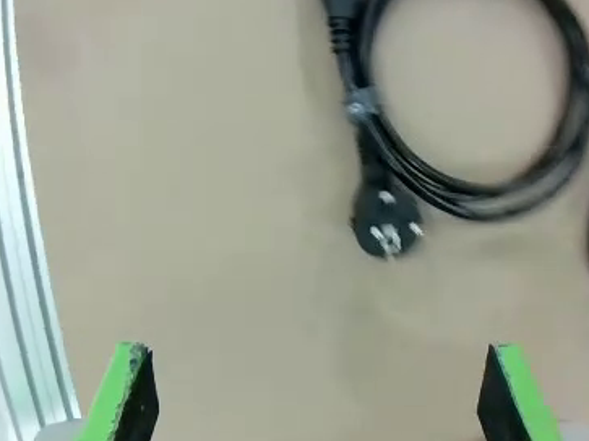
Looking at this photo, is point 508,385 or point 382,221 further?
point 382,221

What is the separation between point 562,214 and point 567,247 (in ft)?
0.065

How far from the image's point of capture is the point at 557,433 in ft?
0.327

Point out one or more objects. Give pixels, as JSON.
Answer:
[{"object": "plug cable", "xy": [460, 85]}]

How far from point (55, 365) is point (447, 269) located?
348 millimetres

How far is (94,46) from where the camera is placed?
1.015ft

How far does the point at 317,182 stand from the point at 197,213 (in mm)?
68

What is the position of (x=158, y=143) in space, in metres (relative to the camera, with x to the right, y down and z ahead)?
(-0.075, -0.042, 0.315)

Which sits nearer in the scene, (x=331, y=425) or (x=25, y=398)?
(x=331, y=425)

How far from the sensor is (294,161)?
0.317 metres

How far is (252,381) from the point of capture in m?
0.329

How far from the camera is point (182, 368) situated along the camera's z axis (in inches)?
12.90

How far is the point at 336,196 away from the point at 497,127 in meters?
0.100

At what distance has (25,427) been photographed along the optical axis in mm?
483

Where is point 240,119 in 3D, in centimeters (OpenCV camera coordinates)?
(-2.9, -5.5, 31.4)

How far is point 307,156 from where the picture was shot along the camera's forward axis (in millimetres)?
317

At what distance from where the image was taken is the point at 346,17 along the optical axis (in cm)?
29.1
